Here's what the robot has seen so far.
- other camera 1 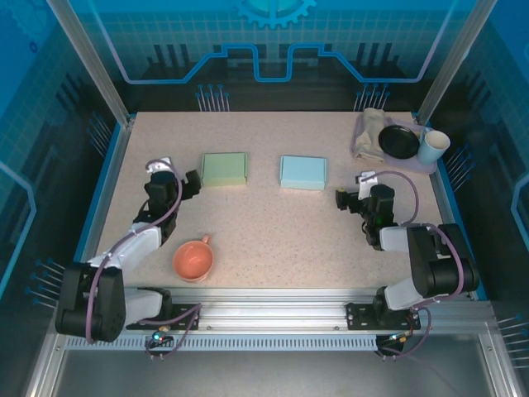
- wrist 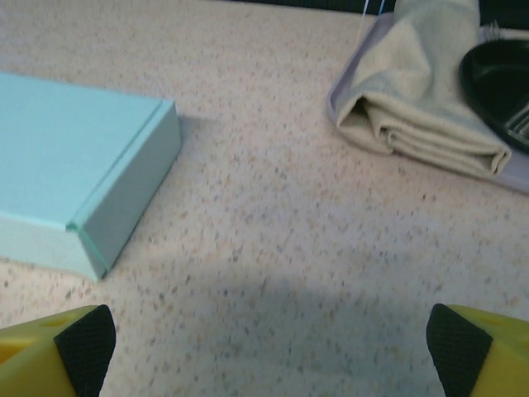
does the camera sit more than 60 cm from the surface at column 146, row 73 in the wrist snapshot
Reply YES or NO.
NO.

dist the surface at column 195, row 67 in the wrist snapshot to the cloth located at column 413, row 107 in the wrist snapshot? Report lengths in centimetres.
20 cm.

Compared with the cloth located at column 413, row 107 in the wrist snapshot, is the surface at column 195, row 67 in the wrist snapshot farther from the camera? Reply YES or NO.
YES.

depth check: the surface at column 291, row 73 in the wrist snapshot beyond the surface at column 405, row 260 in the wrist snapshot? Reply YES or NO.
YES.

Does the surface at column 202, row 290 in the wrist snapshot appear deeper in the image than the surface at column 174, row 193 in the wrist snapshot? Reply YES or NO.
NO.

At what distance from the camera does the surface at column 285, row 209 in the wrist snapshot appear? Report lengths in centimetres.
20 cm.

